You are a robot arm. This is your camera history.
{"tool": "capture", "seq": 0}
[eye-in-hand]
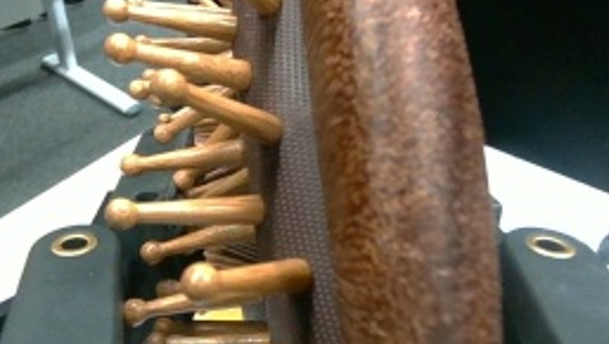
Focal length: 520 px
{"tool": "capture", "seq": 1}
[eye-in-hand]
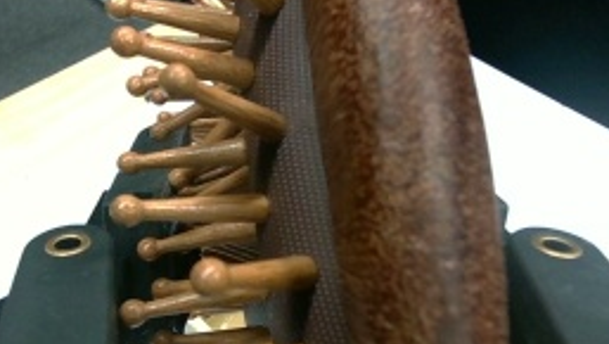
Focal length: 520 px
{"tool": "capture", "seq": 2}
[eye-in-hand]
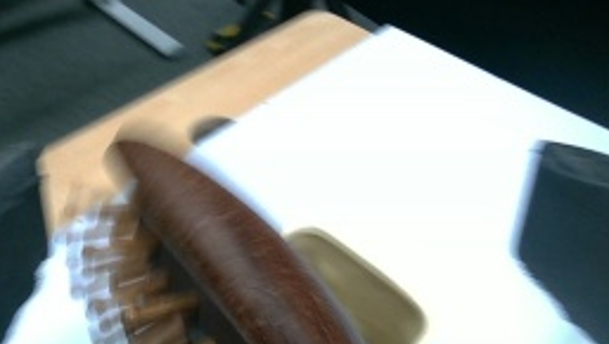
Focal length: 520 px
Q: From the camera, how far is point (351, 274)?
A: About 23.8 centimeters.
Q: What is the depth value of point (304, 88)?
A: About 49.4 centimeters.
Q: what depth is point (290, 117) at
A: About 46.3 centimeters.
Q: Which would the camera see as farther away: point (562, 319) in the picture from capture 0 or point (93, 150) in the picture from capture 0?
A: Point (93, 150) in the picture from capture 0.
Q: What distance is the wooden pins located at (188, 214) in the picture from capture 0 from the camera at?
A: About 8.0 centimeters.
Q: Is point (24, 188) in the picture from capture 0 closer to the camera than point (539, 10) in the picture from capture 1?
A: Nope.
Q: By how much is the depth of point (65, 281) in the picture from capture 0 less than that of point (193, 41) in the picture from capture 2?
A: 160.1 centimeters.
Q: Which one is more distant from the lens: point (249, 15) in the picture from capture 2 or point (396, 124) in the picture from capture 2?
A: Point (249, 15) in the picture from capture 2.
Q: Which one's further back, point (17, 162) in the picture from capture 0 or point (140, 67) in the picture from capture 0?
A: Point (140, 67) in the picture from capture 0.
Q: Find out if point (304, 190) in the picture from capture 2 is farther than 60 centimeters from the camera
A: Nope.
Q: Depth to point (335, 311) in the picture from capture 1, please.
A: About 7.0 centimeters.
